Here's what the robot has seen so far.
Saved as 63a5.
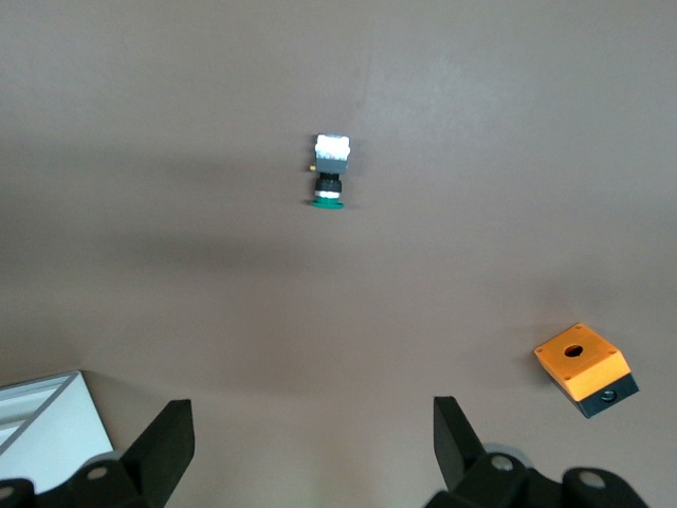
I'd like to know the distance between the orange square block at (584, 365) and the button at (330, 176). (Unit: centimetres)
36.7
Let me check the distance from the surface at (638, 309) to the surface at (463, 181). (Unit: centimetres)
30.0
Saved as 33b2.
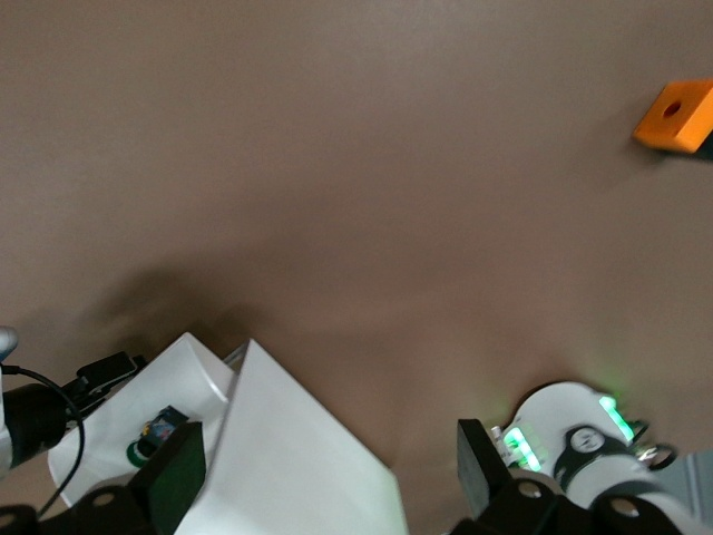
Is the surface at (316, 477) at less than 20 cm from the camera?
No.
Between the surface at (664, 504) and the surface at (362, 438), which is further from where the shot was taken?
surface at (362, 438)
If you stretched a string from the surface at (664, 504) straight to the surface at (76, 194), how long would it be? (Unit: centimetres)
78.9
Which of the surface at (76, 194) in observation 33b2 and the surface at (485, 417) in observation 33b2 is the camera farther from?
surface at (485, 417) in observation 33b2
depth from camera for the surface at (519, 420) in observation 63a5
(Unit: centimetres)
57.6
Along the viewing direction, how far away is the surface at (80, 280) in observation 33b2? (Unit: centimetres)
57.5
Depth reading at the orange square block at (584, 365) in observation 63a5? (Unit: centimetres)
47.5
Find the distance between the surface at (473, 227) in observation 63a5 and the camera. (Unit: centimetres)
48.5
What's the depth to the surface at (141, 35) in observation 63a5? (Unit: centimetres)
40.8
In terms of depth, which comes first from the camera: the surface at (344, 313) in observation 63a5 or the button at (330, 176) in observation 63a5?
button at (330, 176) in observation 63a5
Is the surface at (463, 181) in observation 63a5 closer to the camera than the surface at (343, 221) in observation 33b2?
Yes.
